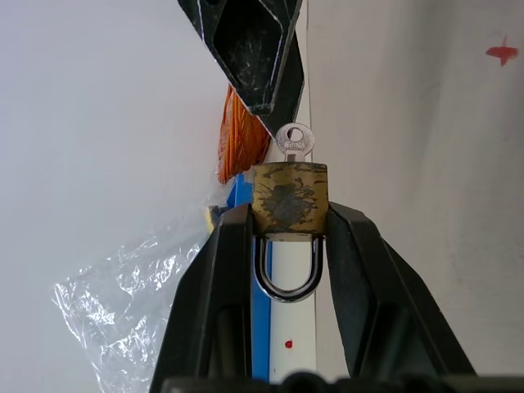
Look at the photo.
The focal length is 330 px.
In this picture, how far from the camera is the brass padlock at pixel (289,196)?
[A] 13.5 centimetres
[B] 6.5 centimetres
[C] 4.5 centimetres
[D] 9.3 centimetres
[D] 9.3 centimetres
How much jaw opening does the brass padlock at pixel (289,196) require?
2.1 centimetres
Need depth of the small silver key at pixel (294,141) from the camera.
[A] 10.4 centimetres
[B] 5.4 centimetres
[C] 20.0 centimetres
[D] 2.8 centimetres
[A] 10.4 centimetres
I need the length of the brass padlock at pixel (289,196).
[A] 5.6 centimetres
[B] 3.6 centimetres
[A] 5.6 centimetres
